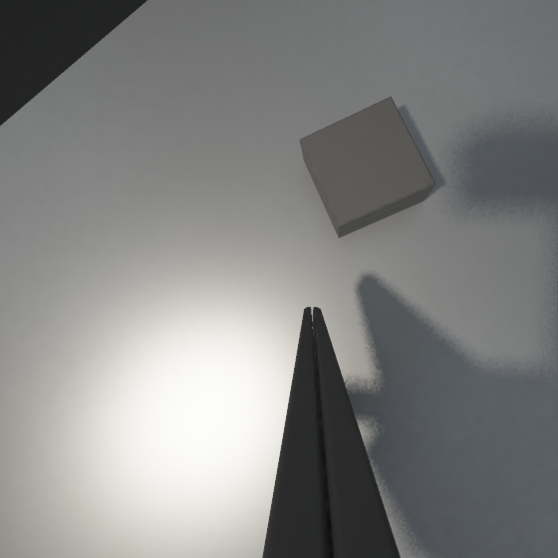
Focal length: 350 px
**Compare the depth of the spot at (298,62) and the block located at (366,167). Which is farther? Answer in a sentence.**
It's the spot at (298,62).

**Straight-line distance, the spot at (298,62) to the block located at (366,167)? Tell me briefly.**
Looks like 8.8 centimetres.

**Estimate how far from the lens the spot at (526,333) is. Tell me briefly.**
Estimated at 16.8 centimetres.

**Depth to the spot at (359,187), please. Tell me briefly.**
Close to 16.4 centimetres.

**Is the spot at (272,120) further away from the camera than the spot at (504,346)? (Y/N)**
Y

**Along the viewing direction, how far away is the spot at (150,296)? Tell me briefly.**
About 20.2 centimetres from the camera.

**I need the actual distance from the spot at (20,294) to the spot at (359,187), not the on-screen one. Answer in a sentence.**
My estimate is 21.0 centimetres.

